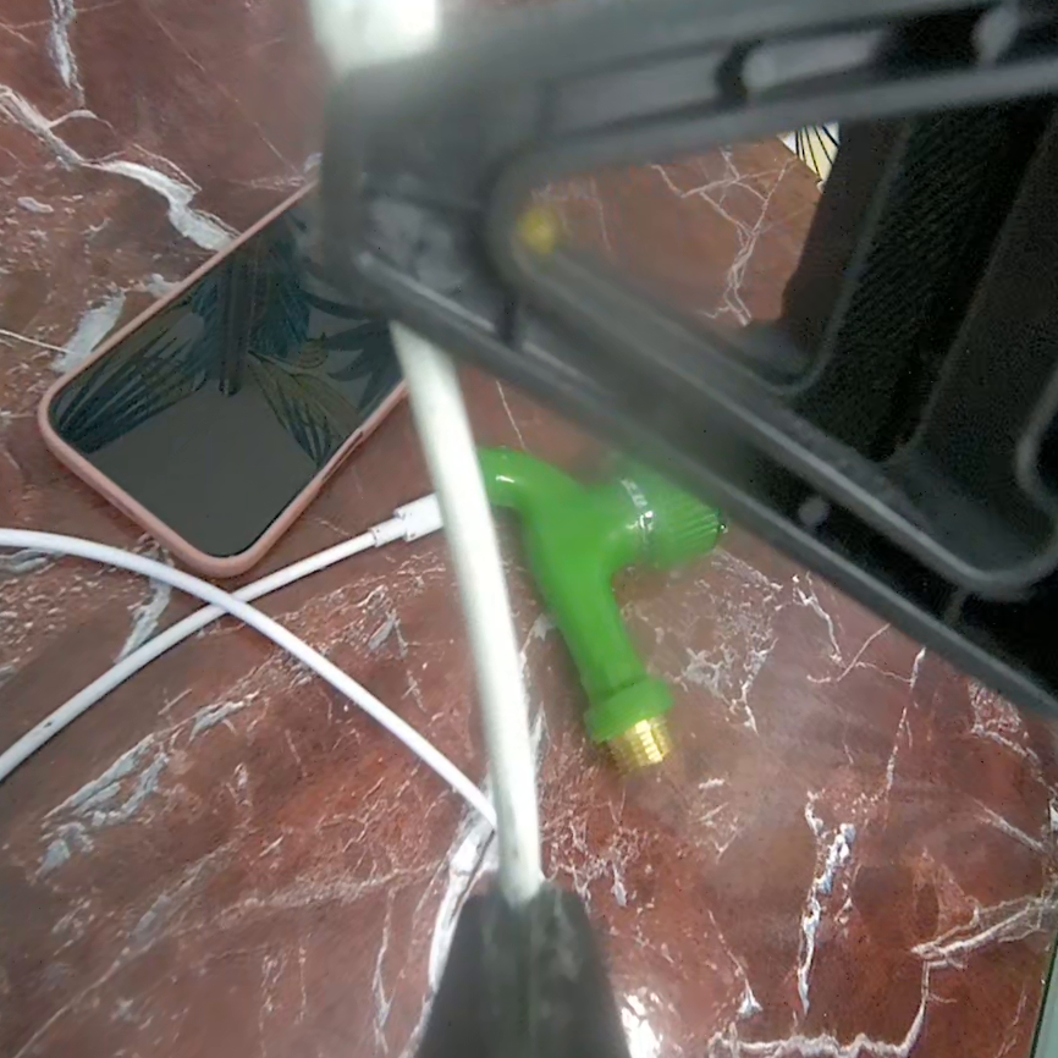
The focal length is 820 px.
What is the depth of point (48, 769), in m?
0.201
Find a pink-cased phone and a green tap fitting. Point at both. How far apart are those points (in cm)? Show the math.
Pink-cased phone: pixel (221, 417), depth ≈ 25.0 cm
Green tap fitting: pixel (595, 543), depth ≈ 26.2 cm
Offset across the image ≈ 12.1 cm
Depth offset = 26.2 − 25.0 = 1.2 cm
Total distance = √(offset across the image² + depth offset²) = √(12.1² + 1.2²) = 12.2 cm
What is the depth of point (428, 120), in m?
0.060
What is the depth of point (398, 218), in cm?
6.4
